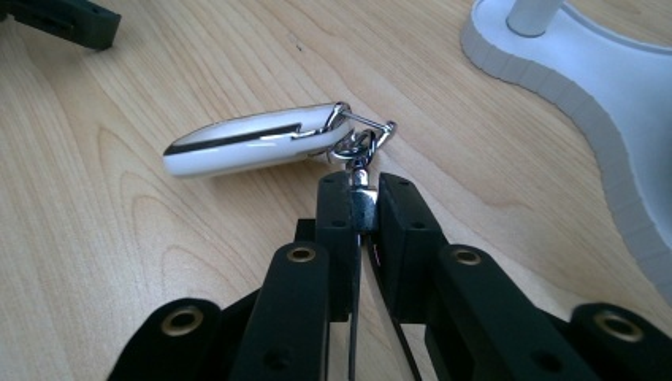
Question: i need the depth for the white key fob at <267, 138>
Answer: roughly 13.1cm

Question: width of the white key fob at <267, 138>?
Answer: roughly 2.0cm

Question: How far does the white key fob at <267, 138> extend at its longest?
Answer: roughly 7.3cm

